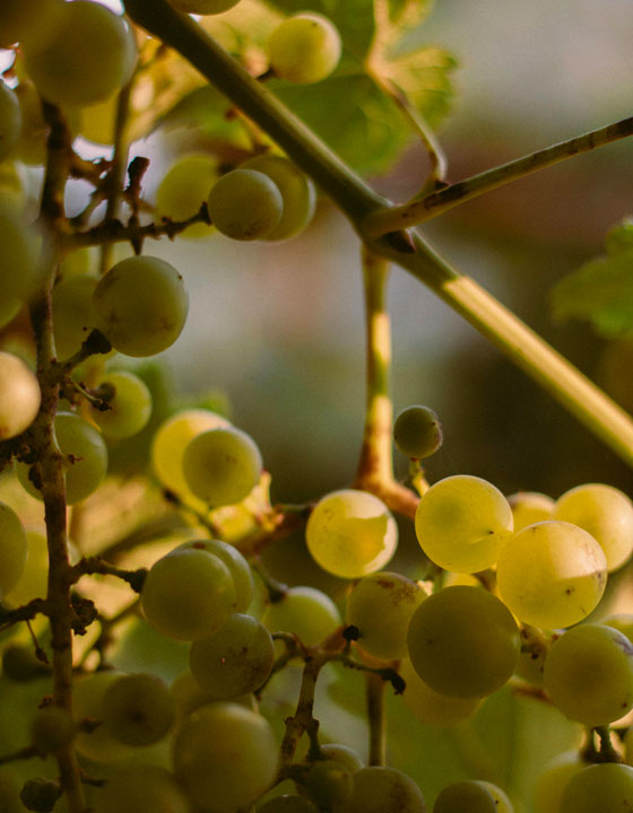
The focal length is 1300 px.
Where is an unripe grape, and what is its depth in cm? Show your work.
Position in the image: (140, 305)
Opposite edges: (132, 355), (149, 256)
Size in the image = √((149 − 132)² + (355 − 256)²) = 100 px
Physical size ≈ 1.4 cm
Distance from the camera = focal length × physical size / size in the image = 1300 × 1.4 / 100 = 18.2 cm
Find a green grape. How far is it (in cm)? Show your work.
Position in the image: (464, 641)
Opposite edges: (426, 599), (502, 684)
Size in the image = √((502 − 426)² + (684 − 599)²) = 114 px
Physical size ≈ 1.5 cm
Distance from the camera = focal length × physical size / size in the image = 1300 × 1.5 / 114 = 17.1 cm
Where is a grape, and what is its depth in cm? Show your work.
Position in the image: (552, 574)
Opposite edges: (499, 587), (605, 560)
Size in the image = √((605 − 499)² + (587 − 560)²) = 109 px
Physical size ≈ 1.6 cm
Distance from the camera = focal length × physical size / size in the image = 1300 × 1.6 / 109 = 19.1 cm
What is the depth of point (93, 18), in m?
0.177
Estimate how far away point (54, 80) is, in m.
0.178
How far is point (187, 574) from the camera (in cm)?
17.1
